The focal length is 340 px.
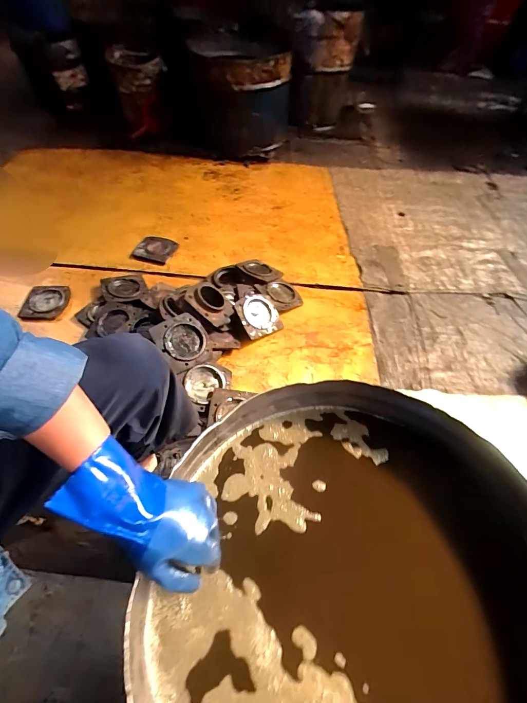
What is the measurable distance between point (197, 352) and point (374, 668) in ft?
2.71

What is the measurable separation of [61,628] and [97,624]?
73mm

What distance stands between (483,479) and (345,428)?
231mm

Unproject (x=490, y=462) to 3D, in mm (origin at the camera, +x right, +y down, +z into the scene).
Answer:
(360, 176, 538)

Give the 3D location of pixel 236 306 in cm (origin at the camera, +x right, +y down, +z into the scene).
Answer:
(-10.0, -16.7, 126.2)

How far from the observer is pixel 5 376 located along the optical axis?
318 millimetres

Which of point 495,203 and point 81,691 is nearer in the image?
point 81,691

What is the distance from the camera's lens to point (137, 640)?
0.45 m

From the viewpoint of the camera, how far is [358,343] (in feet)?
4.17

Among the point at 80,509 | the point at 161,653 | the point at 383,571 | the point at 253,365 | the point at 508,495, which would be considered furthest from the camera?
the point at 253,365

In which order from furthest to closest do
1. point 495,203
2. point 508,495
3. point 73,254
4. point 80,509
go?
point 495,203, point 73,254, point 508,495, point 80,509

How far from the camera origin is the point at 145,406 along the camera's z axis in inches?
19.97

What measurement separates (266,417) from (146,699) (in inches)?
16.26

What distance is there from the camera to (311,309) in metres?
1.41

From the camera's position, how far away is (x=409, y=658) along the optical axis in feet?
1.80

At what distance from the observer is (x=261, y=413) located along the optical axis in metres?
0.64

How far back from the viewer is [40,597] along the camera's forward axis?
0.71 meters

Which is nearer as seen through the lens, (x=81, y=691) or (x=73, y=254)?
(x=81, y=691)

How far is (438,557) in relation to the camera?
57.9 centimetres

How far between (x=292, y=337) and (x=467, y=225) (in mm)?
1485

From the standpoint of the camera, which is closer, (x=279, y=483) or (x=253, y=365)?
(x=279, y=483)

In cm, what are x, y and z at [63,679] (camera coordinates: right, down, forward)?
(-37.5, 61.5, 63.7)

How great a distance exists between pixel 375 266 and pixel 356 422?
1.17m
